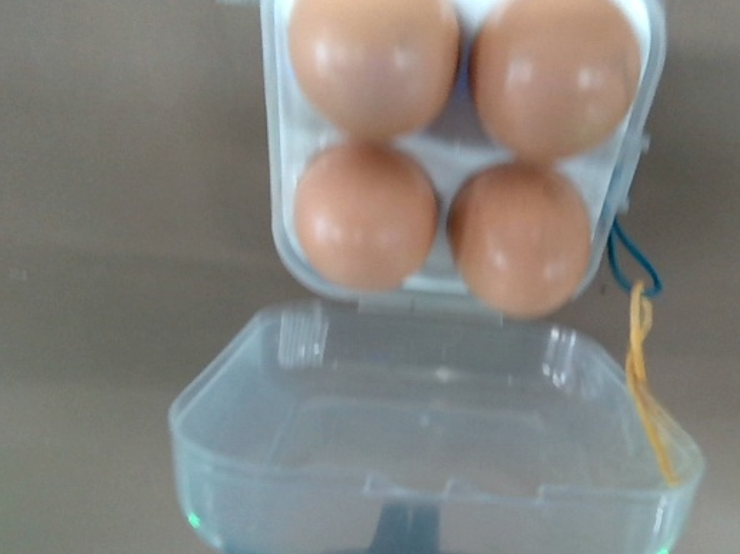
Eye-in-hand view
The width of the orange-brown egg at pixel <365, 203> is 0.039 m.
